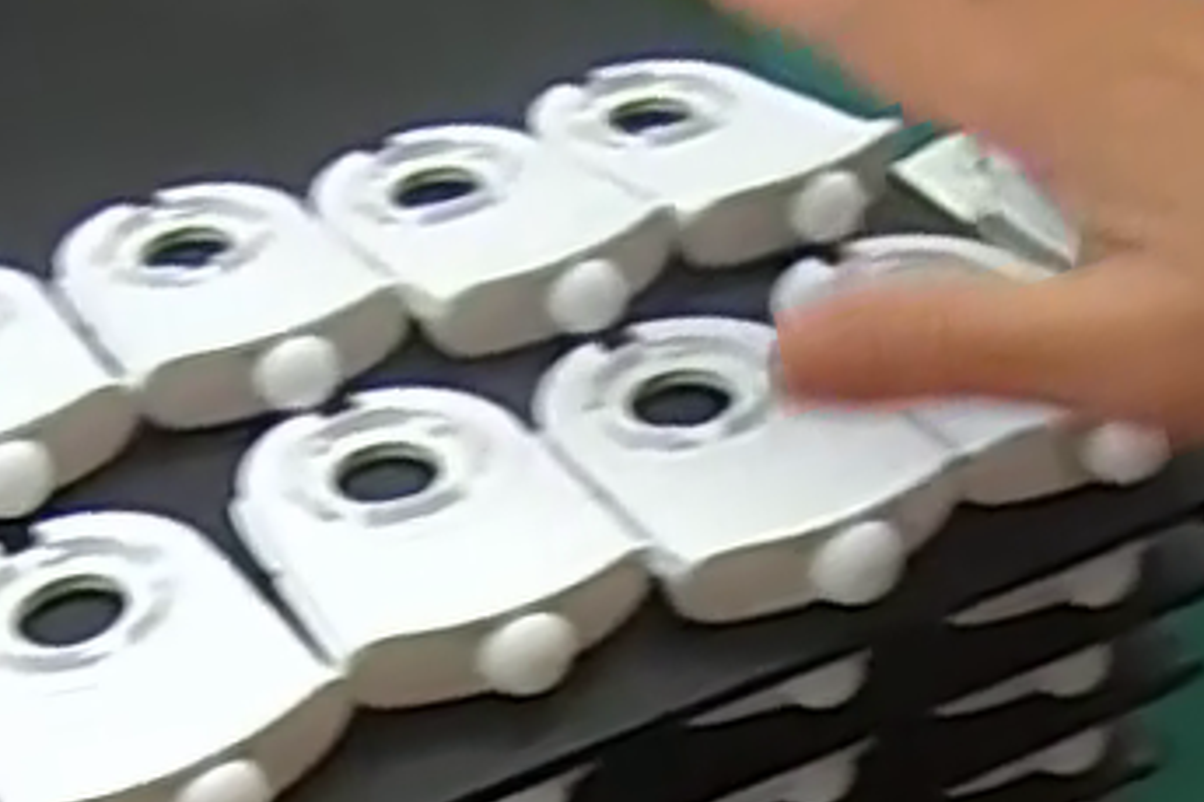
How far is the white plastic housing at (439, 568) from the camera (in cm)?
35.4
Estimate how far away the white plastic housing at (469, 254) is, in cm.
42.2
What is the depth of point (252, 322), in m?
0.398
